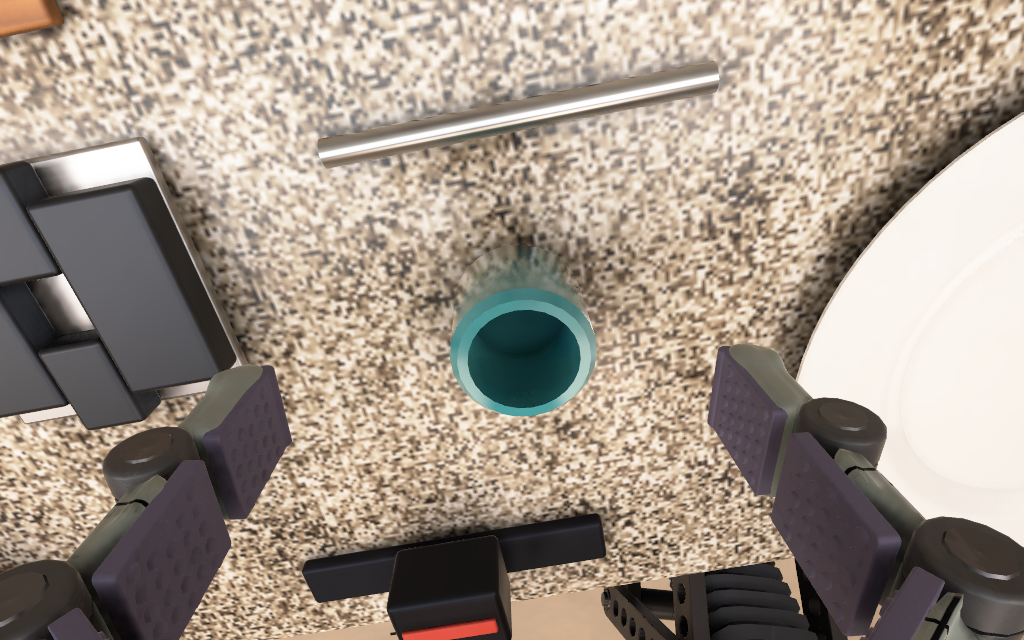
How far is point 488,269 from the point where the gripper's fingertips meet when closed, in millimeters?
101

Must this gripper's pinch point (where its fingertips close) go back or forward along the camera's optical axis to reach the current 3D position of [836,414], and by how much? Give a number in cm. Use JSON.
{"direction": "back", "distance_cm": 3.3}

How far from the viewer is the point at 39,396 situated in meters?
0.252

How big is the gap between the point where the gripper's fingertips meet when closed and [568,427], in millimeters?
170

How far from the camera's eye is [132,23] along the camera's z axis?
0.691 feet

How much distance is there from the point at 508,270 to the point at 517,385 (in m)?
0.052

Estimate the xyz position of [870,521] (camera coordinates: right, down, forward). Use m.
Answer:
(0.054, 0.030, 0.084)

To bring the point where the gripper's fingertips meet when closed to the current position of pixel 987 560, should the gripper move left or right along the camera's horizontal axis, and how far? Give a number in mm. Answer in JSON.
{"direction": "right", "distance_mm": 68}

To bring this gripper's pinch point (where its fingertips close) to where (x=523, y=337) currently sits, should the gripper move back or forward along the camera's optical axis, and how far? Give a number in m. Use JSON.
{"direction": "forward", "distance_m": 0.128}

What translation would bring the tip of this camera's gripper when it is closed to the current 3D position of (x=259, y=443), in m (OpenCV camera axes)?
(-0.053, 0.009, -0.016)

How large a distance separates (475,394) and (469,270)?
0.058m

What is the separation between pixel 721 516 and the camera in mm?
333

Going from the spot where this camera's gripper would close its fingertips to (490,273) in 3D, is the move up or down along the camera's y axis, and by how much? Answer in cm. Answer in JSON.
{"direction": "up", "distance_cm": 3.7}

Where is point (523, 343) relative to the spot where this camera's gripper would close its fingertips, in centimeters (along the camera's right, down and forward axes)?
(0.9, -0.7, 12.9)

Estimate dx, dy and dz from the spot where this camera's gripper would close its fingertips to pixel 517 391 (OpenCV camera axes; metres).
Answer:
(0.006, 0.012, 0.098)

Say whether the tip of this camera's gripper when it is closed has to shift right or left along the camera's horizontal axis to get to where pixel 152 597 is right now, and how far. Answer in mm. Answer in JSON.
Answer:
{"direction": "left", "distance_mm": 53}

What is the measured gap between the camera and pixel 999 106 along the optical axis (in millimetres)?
236

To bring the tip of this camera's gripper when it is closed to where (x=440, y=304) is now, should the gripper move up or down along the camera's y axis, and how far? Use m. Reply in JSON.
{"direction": "up", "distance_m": 0.025}

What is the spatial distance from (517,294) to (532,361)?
6.2 centimetres

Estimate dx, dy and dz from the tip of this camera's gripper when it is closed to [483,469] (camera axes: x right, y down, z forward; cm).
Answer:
(-1.3, 6.6, 17.2)
